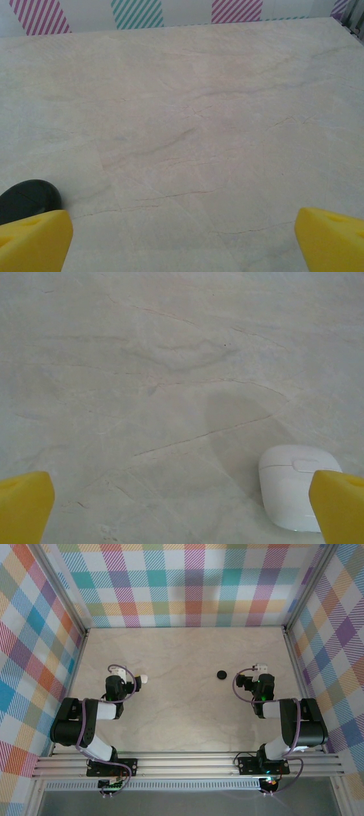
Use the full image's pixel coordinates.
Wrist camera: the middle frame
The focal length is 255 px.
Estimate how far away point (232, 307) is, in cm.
26.1
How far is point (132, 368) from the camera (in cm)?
20.6
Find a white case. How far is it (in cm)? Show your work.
Pixel: (297, 486)
Opposite edges: (279, 526), (307, 446)
Span in pixels = √((307 − 279)² + (526 − 446)²) = 85 px
Physical span ≈ 4.7 cm
Distance = focal length × physical span / span in pixels = 255 × 4.7 / 85 = 14.1 cm
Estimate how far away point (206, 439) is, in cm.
16.8
